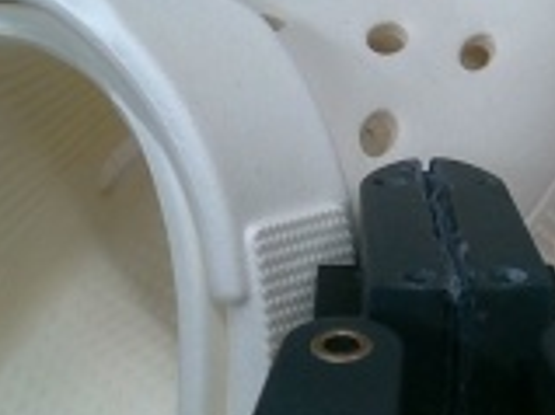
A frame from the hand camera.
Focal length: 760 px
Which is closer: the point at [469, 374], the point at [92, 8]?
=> The point at [469, 374]
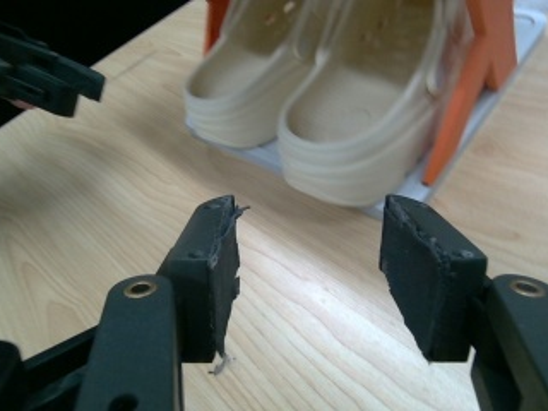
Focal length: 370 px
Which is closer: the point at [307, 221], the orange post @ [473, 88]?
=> The orange post @ [473, 88]
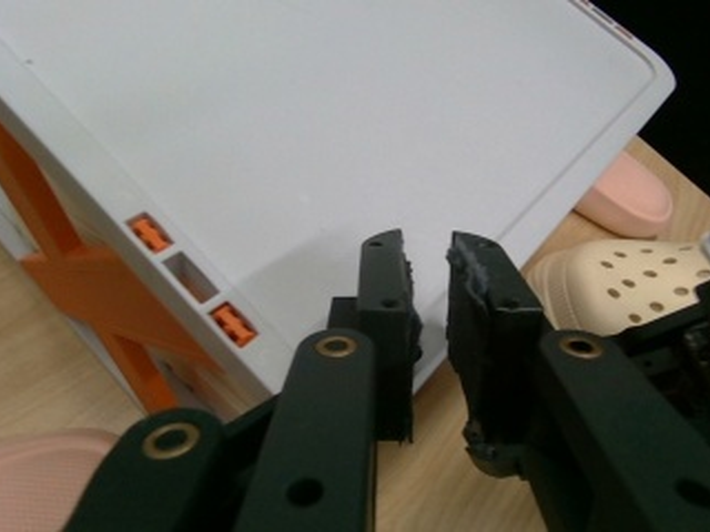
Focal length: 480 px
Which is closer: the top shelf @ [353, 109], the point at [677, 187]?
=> The top shelf @ [353, 109]
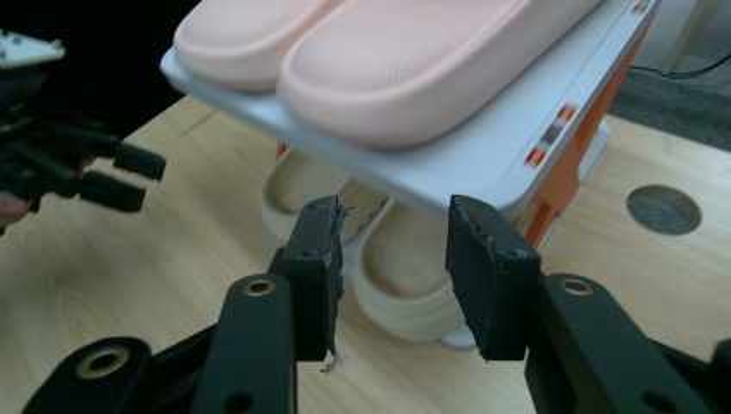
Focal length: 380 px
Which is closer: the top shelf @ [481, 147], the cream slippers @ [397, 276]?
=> The top shelf
